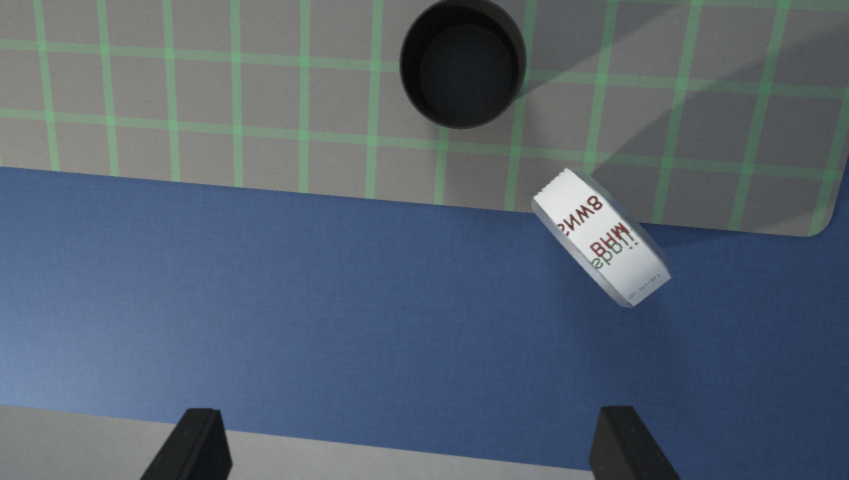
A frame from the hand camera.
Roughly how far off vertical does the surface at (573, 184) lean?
28°
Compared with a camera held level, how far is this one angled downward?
75°
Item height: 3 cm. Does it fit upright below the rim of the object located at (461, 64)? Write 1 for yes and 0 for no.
1
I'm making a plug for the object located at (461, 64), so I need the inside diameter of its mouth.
7 cm
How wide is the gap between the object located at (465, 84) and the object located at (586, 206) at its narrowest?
5 cm
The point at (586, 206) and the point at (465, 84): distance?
12 cm
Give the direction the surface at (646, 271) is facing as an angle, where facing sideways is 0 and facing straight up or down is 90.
65°
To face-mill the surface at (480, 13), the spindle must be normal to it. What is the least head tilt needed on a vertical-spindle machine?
84°
